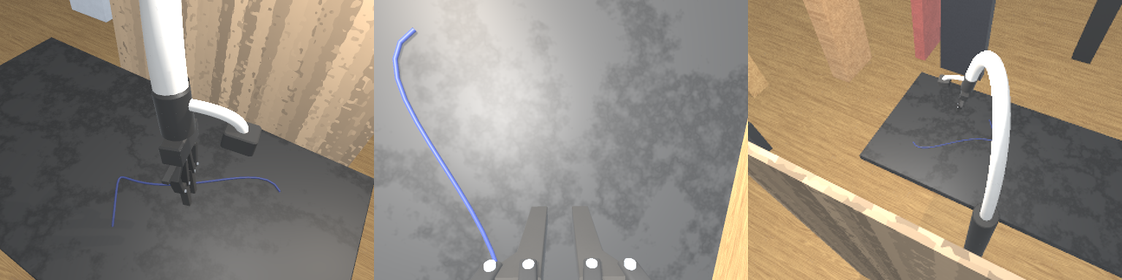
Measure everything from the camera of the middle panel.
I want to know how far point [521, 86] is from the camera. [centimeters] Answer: approx. 22.8 cm
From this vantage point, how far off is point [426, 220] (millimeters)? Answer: approx. 222 mm
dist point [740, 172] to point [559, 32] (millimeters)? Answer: approx. 1415 mm
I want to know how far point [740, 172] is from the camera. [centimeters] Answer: approx. 121.3 cm
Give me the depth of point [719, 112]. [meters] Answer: approx. 0.253 m
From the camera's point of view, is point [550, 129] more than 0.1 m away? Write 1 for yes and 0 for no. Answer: 1
